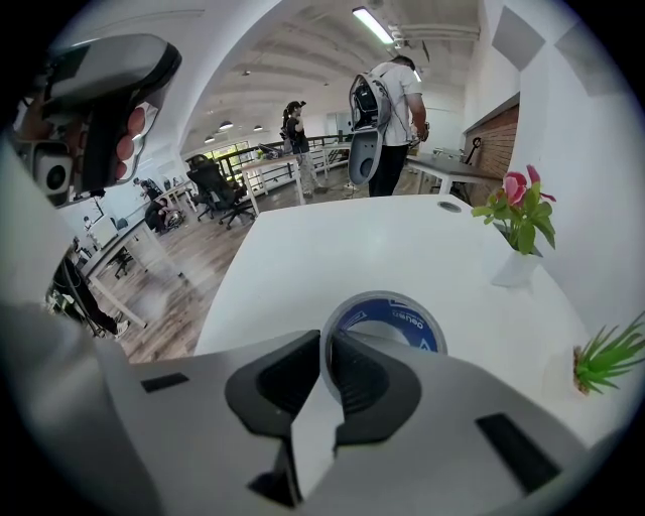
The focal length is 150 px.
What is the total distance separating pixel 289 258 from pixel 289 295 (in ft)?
0.243

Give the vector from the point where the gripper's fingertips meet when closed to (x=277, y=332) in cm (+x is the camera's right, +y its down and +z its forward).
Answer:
(-4.6, 2.8, 4.4)

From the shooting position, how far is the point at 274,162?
1767mm

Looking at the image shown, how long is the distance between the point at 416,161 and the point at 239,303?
1478 millimetres

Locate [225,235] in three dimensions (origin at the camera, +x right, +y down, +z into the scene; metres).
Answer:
(-1.423, -0.301, 1.892)

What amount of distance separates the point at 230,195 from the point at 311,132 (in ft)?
13.203

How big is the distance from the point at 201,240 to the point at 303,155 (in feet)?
6.567

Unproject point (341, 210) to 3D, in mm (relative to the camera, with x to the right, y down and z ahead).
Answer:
(34, -113, 358)

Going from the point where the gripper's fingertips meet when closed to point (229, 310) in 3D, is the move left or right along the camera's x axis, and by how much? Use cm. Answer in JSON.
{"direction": "left", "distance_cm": 12.2}

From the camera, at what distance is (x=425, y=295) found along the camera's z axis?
0.164 m

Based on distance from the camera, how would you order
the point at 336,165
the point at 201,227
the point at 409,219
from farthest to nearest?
the point at 336,165 → the point at 201,227 → the point at 409,219

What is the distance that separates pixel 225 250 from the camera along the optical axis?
5.323 ft

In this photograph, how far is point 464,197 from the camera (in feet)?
7.818

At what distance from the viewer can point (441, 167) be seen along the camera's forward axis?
84.9 cm

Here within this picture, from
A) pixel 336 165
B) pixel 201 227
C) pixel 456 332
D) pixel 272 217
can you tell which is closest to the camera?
pixel 456 332

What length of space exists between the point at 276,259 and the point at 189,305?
1.466 meters

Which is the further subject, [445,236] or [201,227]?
[201,227]

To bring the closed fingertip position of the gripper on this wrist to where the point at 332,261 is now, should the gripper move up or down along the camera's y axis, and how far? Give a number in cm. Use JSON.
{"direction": "up", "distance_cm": 4.6}

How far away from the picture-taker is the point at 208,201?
1847 millimetres

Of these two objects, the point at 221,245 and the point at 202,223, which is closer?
the point at 221,245

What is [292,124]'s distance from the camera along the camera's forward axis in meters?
1.718

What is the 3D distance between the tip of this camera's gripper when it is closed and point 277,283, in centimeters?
11.6

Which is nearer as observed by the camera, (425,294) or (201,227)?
(425,294)

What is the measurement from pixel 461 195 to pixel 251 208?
413.4cm

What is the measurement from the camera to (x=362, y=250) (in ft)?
0.784

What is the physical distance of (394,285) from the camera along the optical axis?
0.182 metres

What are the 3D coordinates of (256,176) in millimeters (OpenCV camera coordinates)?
(-1515, -1722, 2887)
